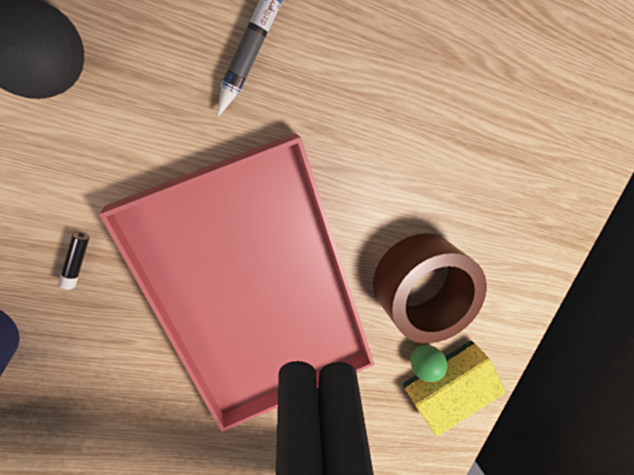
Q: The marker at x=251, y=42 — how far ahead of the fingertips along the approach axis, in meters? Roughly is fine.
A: 0.27 meters.
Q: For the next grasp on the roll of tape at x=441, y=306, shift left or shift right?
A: Right.
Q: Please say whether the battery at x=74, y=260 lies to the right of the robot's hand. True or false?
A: False.
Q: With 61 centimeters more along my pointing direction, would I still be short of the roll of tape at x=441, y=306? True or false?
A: False.
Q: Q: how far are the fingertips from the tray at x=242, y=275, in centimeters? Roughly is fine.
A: 30 centimeters.
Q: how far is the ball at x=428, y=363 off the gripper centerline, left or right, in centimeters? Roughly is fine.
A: Right by 15 centimeters.
